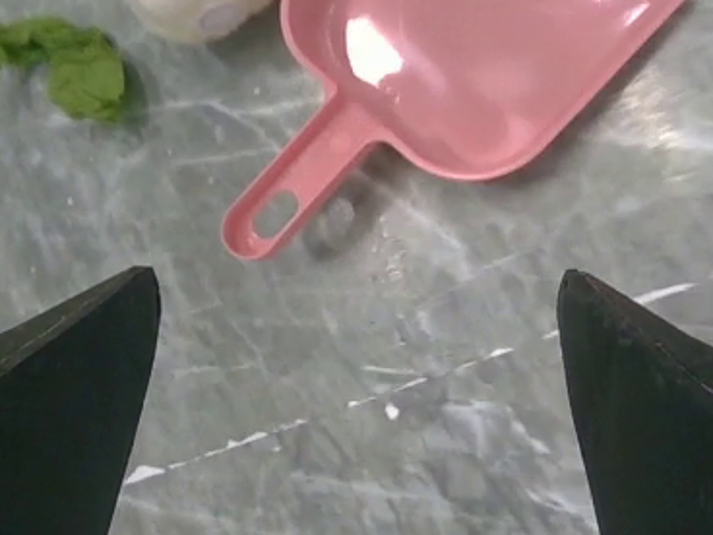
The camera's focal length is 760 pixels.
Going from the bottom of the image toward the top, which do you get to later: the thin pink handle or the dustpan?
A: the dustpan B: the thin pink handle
A
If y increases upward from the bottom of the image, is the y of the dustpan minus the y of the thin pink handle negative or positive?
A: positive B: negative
A
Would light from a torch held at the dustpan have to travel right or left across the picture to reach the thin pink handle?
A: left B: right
A
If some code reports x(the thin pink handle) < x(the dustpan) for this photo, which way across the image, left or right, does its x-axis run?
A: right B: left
A
